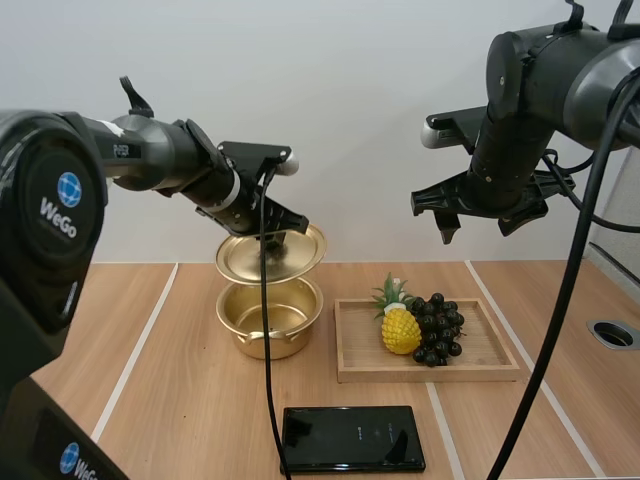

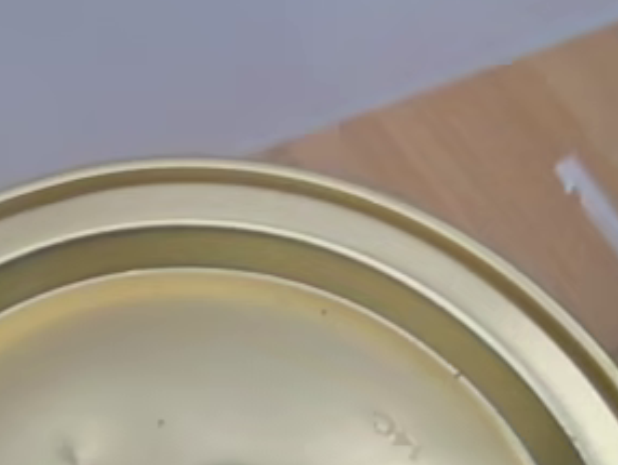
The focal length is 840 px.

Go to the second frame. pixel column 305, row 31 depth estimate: 31.5 cm.
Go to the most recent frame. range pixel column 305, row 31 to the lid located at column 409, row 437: 20.3 cm.
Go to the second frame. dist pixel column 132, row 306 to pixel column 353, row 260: 4.1 cm.
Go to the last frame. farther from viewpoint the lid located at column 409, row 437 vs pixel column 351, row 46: Pixel column 351, row 46.
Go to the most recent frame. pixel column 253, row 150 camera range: 36.4 cm.
